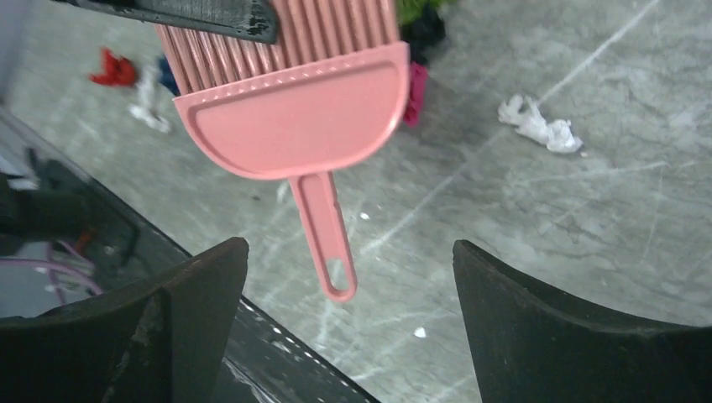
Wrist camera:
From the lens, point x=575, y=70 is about 0.255 m away.
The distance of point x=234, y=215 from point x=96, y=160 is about 0.234 m.
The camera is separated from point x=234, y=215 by 0.371 m.
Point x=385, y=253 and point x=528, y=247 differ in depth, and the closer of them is point x=528, y=247.
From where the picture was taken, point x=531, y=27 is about 0.267 m away.
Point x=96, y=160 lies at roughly 0.458 m from the camera.
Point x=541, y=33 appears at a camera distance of 0.264 m.
